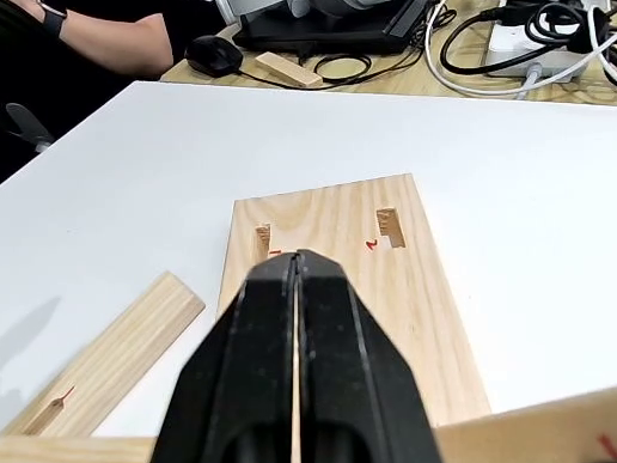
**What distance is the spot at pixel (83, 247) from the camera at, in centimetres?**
about 28 centimetres

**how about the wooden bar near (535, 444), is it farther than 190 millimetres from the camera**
no

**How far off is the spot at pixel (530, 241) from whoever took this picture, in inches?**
about 8 inches

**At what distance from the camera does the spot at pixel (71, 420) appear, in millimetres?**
about 182 millimetres

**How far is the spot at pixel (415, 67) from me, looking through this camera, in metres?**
about 0.37 metres

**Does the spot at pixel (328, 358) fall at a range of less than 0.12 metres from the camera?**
yes

